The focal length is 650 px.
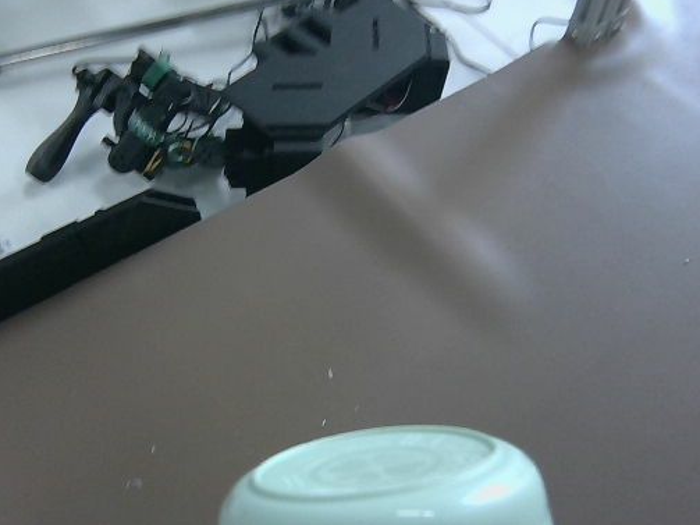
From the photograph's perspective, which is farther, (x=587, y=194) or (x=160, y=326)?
(x=587, y=194)

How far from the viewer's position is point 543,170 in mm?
751

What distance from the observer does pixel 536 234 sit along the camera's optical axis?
686mm

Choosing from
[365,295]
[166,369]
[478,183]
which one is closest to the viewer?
[166,369]

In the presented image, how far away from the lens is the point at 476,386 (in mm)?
565

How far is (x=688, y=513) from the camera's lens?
1.589 ft

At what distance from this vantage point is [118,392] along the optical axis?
56.7cm

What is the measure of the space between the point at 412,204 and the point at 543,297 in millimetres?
180

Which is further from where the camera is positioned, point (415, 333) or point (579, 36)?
point (579, 36)

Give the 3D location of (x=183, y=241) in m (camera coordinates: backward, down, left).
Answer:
(-0.686, -0.022, 0.176)

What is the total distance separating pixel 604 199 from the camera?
2.356ft

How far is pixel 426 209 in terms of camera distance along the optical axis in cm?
71.3

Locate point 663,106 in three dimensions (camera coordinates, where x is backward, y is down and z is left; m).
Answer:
(-0.820, -0.196, -0.395)

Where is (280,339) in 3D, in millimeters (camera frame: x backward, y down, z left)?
(-602, 72, 65)

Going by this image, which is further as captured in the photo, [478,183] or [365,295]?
[478,183]

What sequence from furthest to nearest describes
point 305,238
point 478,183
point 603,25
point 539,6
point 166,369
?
point 539,6 > point 603,25 > point 478,183 > point 305,238 > point 166,369

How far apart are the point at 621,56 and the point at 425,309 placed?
1.703 feet

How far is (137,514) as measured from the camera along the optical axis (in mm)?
494

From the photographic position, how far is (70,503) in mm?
501

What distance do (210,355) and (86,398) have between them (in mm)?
111

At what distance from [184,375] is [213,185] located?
29.7cm

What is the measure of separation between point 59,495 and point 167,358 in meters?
0.142

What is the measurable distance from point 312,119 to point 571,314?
337 mm
